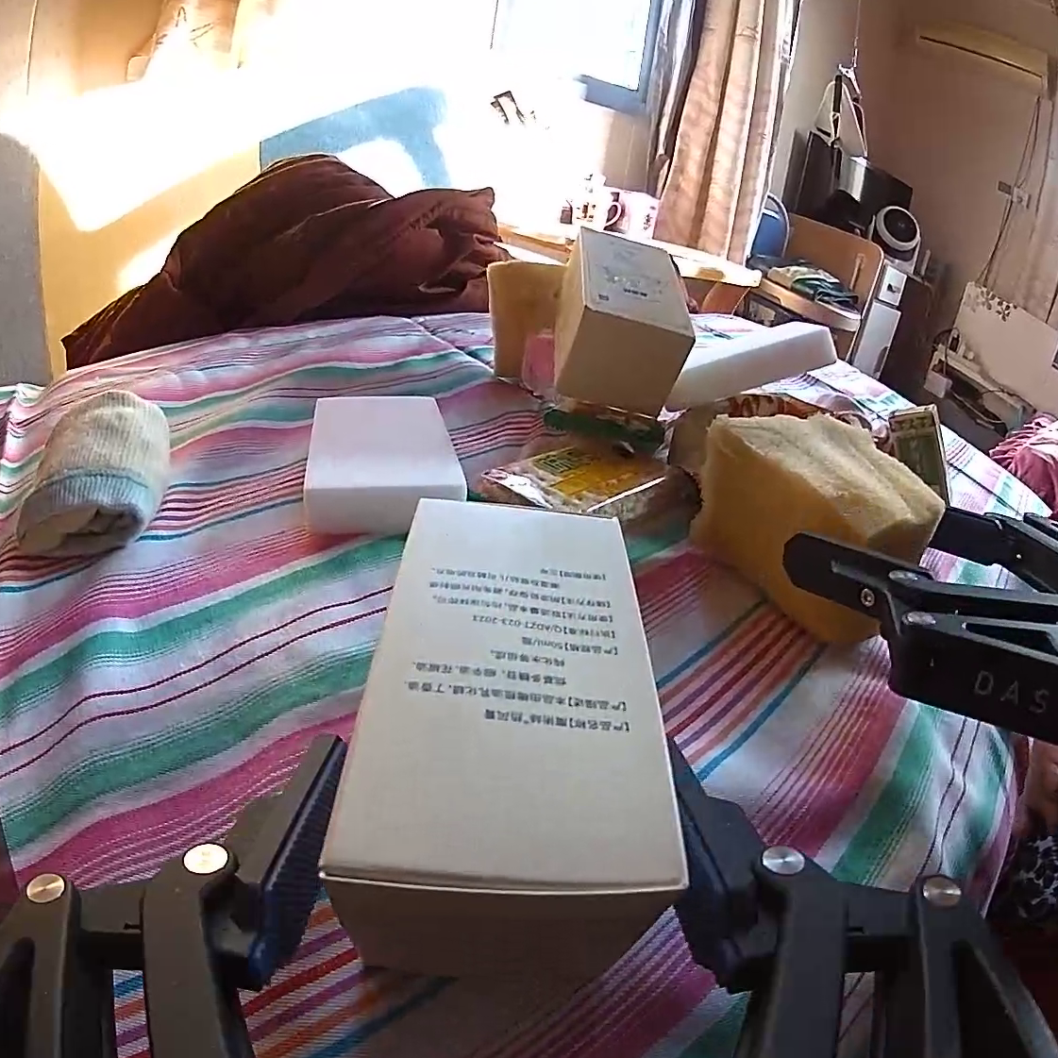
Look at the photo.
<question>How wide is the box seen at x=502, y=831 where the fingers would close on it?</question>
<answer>5.0 cm</answer>
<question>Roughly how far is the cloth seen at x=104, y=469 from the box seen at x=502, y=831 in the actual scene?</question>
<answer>18.3 cm</answer>
